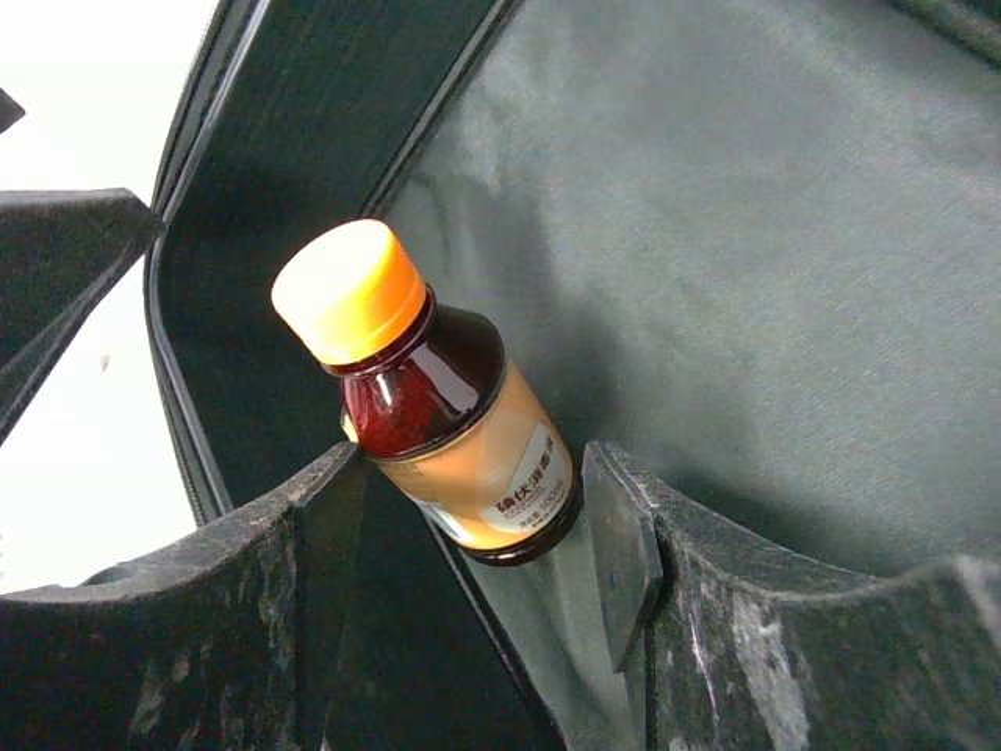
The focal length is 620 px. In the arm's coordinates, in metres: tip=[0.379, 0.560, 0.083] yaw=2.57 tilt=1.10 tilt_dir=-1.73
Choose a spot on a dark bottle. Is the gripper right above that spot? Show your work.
Dark bottle: pixel (443, 410)
Going straight down, the gripper lands at: (475, 453)
Error right in the image ~ 0.004 m
Error up in the image ~ 0.010 m
Image right, in the arm's axes = (cos(yaw), sin(yaw)) = (cos(2.57), sin(2.57)) = (-0.841, 0.541)
Image up, in the arm's axes = (-sin(yaw), cos(yaw)) = (-0.541, -0.841)
Move = error right * image right + error up * image up = 0.004 * (-0.841, 0.541) + 0.010 * (-0.541, -0.841) = (-0.009, -0.006) m
Target = tip + move = (0.379, 0.560) + (-0.009, -0.006) = (0.370, 0.554) m
Distance to move = sqrt((-0.009)**2 + (-0.006)**2) = 0.011 m
Lined up (within 0.02 m)? 0.011 < 0.02, so yes
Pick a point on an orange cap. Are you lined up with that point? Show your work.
Orange cap: pixel (349, 293)
Going straight down, the gripper lands at: (475, 453)
Error right in the image ~ 0.003 m
Error up in the image ~ 0.032 m
Image right, in the arm's axes = (cos(yaw), sin(yaw)) = (cos(2.57), sin(2.57)) = (-0.841, 0.541)
Image up, in the arm's axes = (-sin(yaw), cos(yaw)) = (-0.541, -0.841)
Move = error right * image right + error up * image up = 0.003 * (-0.841, 0.541) + 0.032 * (-0.541, -0.841) = (-0.020, -0.025) m
Target = tip + move = (0.379, 0.560) + (-0.020, -0.025) = (0.359, 0.535) m
Distance to move = sqrt((-0.020)**2 + (-0.025)**2) = 0.032 m
Lined up (within 0.02 m)? 0.032 >= 0.02, so no
